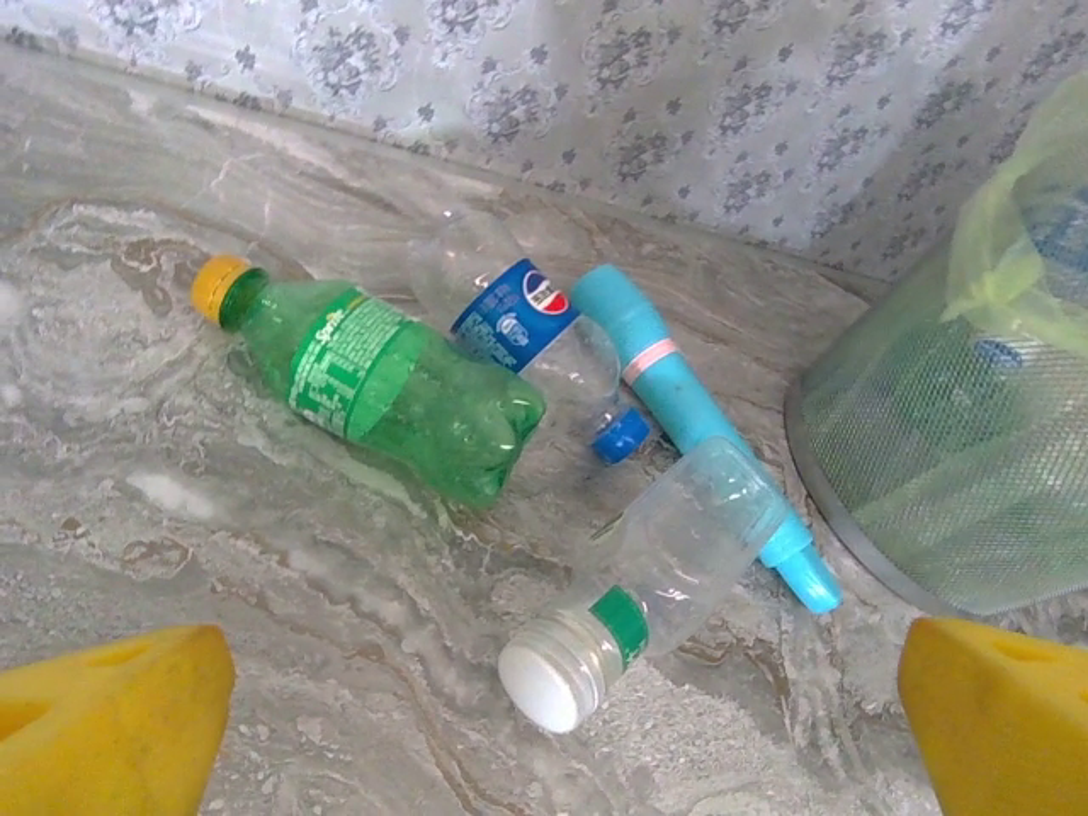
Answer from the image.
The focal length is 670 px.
> in the frame, does the green bottle seen at (371, 374) sit left or right of the teal tube?
left
> in the image, relative to the yellow cap seen at (213, 281), is the teal tube left or right?
right
> For a robot that picked up the yellow cap seen at (213, 281), which way would it carry it to reach the white-capped bottle seen at (682, 544), left or right in the frame?
right
> Estimate the width of the green bottle seen at (371, 374): is it below 6 in?
yes
